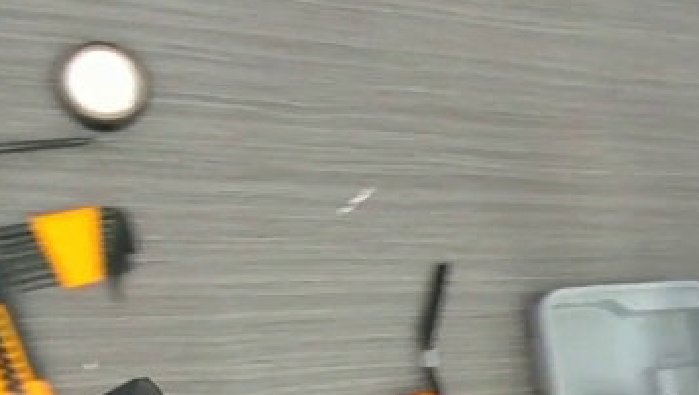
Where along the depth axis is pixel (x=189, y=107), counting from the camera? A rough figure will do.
0.45 m
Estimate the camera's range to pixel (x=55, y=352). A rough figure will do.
0.40 m
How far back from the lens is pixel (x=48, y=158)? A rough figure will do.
0.42 m
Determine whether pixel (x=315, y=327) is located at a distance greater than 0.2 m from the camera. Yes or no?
yes
